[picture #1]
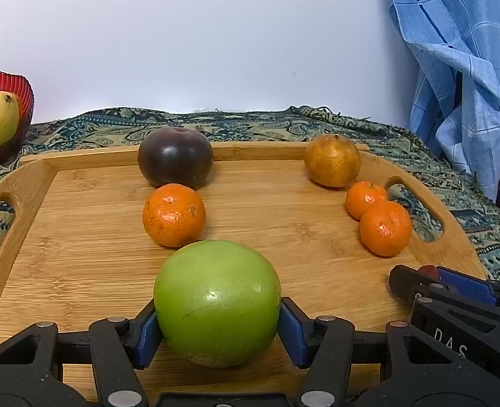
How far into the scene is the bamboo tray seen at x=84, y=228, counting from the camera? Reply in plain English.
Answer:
Looks like 8.9 inches.
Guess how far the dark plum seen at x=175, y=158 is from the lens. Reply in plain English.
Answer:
It's about 10.2 inches away.
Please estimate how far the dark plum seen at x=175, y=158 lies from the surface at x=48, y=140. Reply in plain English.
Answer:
It's about 10.0 inches.
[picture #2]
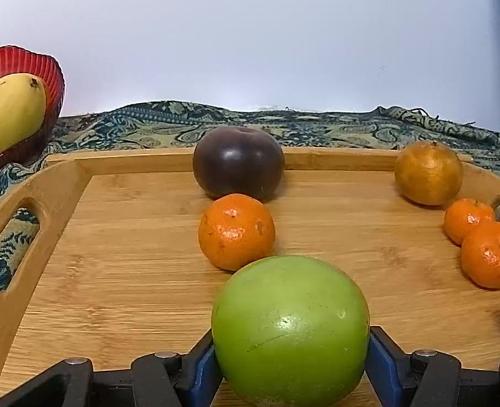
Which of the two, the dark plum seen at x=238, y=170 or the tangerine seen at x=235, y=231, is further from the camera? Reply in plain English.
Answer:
That would be the dark plum.
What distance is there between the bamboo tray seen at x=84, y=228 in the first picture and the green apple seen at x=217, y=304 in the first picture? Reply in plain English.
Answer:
6.3 inches
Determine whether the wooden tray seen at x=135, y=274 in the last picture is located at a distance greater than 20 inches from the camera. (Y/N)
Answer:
N.
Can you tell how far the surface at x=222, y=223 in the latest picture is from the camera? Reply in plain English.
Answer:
It's about 8.4 inches away.
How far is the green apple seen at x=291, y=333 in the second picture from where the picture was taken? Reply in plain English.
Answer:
Depth: 4.4 inches.
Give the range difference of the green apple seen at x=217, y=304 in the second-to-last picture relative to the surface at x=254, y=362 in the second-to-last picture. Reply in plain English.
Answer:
-1.5 inches, approximately.
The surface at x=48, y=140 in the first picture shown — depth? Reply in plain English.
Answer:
Roughly 15.2 inches.
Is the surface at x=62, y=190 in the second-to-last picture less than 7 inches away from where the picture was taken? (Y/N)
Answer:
N.
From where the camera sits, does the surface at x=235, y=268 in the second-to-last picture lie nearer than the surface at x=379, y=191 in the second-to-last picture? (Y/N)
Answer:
Y.
